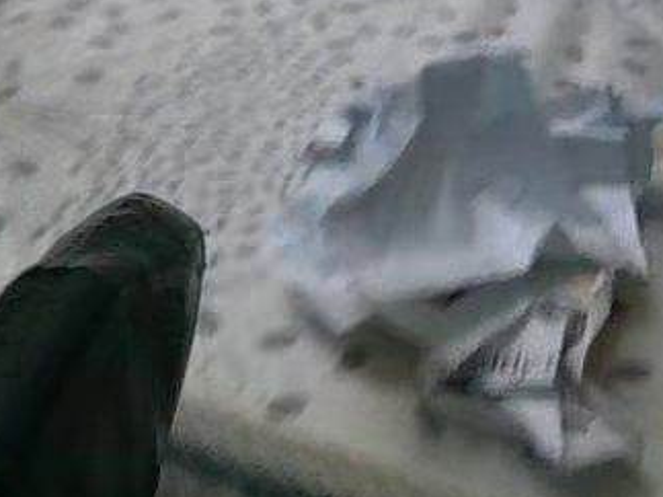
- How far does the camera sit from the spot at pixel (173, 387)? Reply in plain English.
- 9.6 cm or so.
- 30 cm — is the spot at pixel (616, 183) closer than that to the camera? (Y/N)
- Y.
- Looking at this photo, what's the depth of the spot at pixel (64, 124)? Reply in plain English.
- Close to 23.7 cm.
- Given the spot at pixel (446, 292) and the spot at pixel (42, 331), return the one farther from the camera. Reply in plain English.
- The spot at pixel (446, 292).
